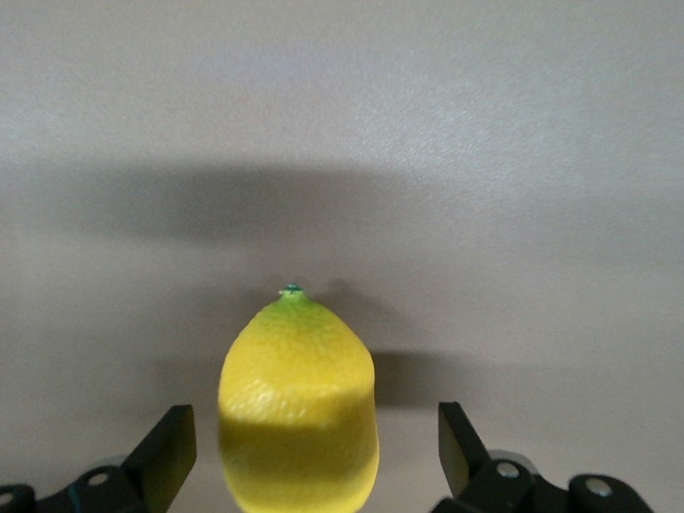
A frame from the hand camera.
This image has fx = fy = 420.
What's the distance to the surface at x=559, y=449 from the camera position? It's about 18.9 centimetres away.
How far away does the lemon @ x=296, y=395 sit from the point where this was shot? 12.3 centimetres.
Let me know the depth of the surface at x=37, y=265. It's 17.7 centimetres away.
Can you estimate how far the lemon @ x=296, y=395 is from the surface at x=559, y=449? I get 14.0 centimetres.
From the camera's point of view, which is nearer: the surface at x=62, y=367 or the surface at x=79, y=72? That would be the surface at x=79, y=72.
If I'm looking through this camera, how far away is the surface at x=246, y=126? Its depth is about 16.3 centimetres.
